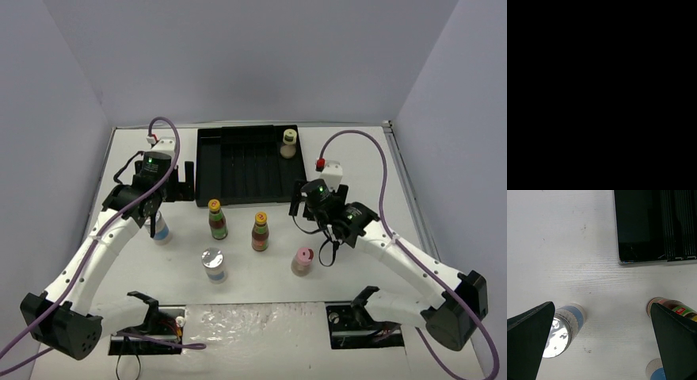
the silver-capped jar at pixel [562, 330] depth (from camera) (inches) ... 8.5
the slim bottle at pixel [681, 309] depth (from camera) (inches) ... 8.4
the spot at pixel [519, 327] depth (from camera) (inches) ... 3.7
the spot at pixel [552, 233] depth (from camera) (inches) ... 14.5
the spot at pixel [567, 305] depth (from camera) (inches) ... 13.5
